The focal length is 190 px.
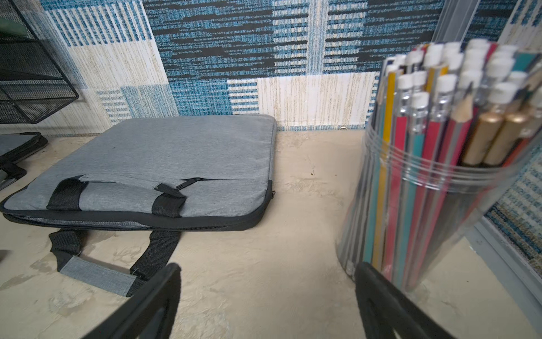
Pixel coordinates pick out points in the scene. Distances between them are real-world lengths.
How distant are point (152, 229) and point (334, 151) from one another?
0.330 meters

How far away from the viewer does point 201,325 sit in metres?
0.180

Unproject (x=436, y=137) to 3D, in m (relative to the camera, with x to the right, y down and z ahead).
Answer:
(0.089, -0.015, 0.100)

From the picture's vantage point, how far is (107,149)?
1.255ft

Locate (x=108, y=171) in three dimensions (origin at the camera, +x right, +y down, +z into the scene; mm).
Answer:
(-265, 5, 315)

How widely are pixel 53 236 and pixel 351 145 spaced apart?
0.493 m

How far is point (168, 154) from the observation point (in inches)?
13.77

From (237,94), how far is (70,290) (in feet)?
1.353

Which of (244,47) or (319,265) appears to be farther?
(244,47)

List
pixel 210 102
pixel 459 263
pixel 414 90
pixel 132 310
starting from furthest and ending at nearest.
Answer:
pixel 210 102
pixel 459 263
pixel 414 90
pixel 132 310

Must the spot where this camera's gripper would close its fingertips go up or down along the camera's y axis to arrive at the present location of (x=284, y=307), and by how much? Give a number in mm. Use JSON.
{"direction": "down", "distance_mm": 77}

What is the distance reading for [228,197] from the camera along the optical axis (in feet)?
0.852

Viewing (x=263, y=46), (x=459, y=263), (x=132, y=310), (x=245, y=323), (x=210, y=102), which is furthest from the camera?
(x=210, y=102)

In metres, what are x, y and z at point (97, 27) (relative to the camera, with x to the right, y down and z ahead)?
(-0.364, -0.282, 0.407)

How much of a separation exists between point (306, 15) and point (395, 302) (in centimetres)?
43.8

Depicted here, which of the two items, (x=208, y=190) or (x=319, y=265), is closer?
(x=319, y=265)

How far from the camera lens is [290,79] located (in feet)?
1.415

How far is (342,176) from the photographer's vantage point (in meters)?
0.324

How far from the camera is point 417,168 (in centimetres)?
11.1

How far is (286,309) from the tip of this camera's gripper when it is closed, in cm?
12.1

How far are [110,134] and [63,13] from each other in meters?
0.243

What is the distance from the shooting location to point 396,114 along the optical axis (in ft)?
0.353

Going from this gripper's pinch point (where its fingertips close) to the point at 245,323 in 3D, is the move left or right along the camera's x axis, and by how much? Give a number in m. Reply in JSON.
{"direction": "left", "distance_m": 0.022}

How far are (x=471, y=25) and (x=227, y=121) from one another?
18.31 inches

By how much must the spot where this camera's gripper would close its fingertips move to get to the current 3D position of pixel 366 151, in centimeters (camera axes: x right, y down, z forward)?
(7.1, -6.2, 4.3)

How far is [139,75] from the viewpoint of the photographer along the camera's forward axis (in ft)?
1.494
